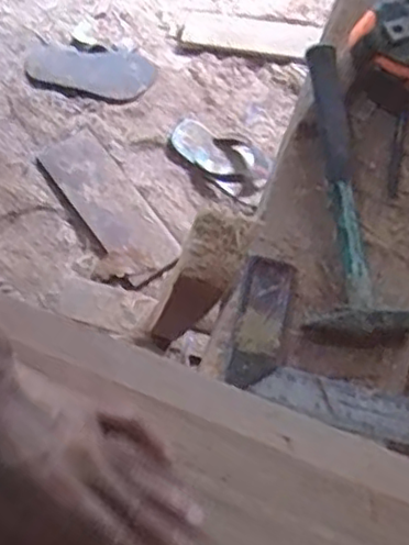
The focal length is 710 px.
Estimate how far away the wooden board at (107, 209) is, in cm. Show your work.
Edge pixels: (59, 141), (158, 267)
True span ≈ 30.8 cm
Span in pixels = √((158 − 59)² + (267 − 141)²) = 160 px
Distance = focal length × true span ÷ span in pixels = 710 × 30.8 ÷ 160 = 136.7 cm
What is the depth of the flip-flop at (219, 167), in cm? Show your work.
Edge pixels: (176, 124), (262, 188)
True span ≈ 21.1 cm
Span in pixels = √((262 − 176)² + (188 − 124)²) = 107 px
Distance = focal length × true span ÷ span in pixels = 710 × 21.1 ÷ 107 = 140.0 cm
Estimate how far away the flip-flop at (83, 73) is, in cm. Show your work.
Edge pixels: (23, 67), (156, 78)
True span ≈ 27.2 cm
Span in pixels = √((156 − 23)² + (78 − 67)²) = 133 px
Distance = focal length × true span ÷ span in pixels = 710 × 27.2 ÷ 133 = 145.2 cm
